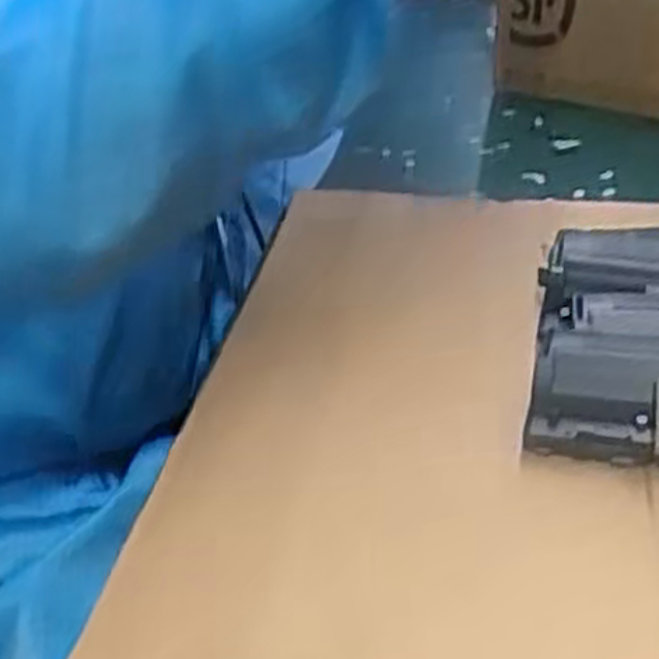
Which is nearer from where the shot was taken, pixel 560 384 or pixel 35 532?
pixel 560 384

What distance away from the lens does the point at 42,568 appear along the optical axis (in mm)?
542

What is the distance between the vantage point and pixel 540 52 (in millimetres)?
835

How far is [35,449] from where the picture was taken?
0.562m

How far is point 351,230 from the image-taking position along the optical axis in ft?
2.079

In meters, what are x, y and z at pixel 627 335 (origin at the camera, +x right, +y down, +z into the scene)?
(0.123, 0.003, 0.438)

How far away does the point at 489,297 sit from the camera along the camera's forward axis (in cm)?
54.2

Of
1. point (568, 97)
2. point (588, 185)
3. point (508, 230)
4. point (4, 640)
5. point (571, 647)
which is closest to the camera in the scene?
point (571, 647)

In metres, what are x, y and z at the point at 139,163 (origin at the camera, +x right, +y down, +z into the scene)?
(-0.066, -0.057, 0.368)

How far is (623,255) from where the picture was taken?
1.608 ft

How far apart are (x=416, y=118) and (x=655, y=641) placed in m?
0.559

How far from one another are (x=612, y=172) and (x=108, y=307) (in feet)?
1.128

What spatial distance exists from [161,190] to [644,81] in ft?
1.762

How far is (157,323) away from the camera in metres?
0.603

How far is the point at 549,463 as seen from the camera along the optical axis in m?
0.417

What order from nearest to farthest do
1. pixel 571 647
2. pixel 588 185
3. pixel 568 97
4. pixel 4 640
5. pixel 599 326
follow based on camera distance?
1. pixel 571 647
2. pixel 599 326
3. pixel 4 640
4. pixel 588 185
5. pixel 568 97

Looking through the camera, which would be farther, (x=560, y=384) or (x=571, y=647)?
(x=560, y=384)

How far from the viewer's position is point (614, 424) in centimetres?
41.1

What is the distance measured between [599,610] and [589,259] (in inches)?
7.55

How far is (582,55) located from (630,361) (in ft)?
1.491

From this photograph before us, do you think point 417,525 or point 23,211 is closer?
point 23,211

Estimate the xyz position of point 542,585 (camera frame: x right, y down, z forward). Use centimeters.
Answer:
(7.5, 9.0, 36.3)
